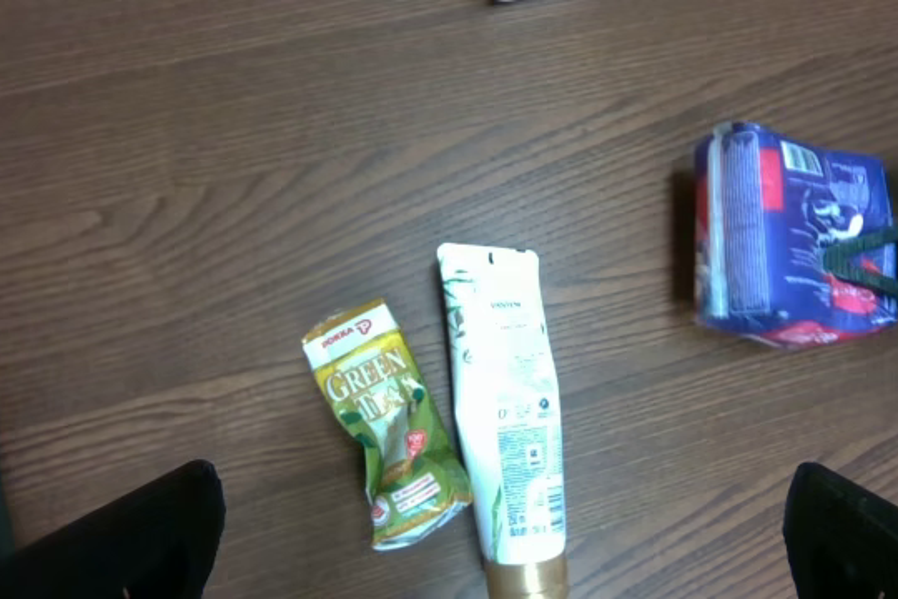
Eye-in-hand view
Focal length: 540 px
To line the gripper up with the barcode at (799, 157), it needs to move 0.186 metres right.
